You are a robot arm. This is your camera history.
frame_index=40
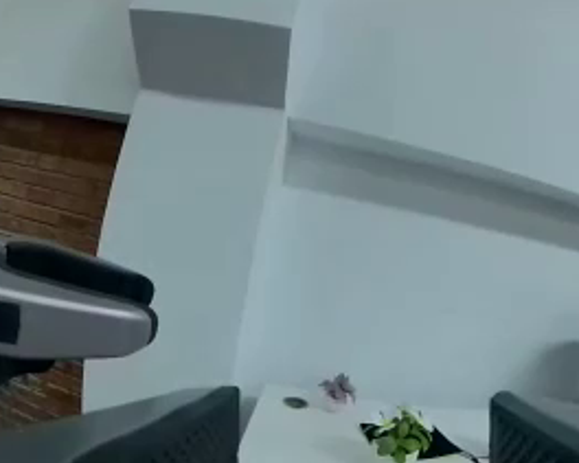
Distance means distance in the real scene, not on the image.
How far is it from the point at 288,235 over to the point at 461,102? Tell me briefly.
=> ~24.8 inches
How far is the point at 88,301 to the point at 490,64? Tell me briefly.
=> Just about 42.1 inches.
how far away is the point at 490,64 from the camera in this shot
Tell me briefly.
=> About 31.2 inches.
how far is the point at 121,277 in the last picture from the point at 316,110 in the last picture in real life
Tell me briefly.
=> approx 28.2 inches
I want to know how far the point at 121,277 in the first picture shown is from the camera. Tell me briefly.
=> 8.7 inches.
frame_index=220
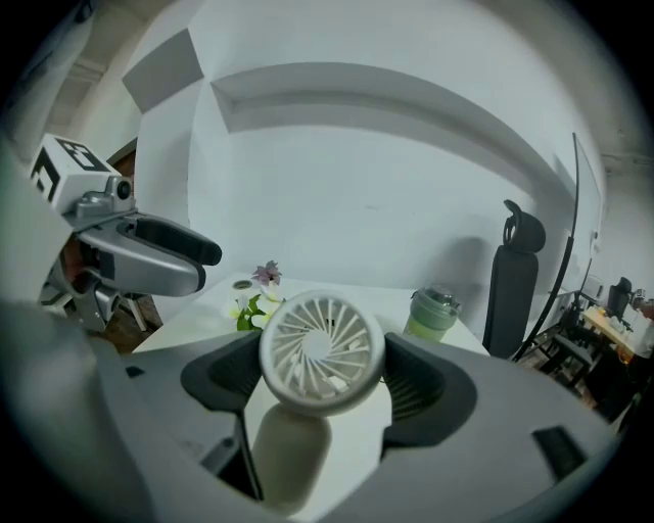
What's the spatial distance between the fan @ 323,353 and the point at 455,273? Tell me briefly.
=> Roughly 31.6 inches.
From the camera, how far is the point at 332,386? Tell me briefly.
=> Depth: 2.2 inches.
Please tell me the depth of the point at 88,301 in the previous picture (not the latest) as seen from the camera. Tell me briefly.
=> Close to 5.6 inches.
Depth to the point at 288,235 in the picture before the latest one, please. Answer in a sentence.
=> Its depth is about 38.6 inches.
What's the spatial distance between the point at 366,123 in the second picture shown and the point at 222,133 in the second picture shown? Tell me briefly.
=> Approximately 21.4 inches.
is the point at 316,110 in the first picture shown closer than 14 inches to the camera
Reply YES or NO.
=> NO
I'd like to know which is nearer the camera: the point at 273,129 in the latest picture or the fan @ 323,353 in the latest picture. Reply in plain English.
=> The fan @ 323,353 in the latest picture, by the look of it.
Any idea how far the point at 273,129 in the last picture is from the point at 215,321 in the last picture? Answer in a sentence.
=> My estimate is 25.9 inches.
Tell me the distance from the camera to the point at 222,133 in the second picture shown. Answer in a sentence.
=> It's about 16.7 inches away.
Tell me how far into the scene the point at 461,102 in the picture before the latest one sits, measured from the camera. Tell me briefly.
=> About 31.3 inches from the camera.
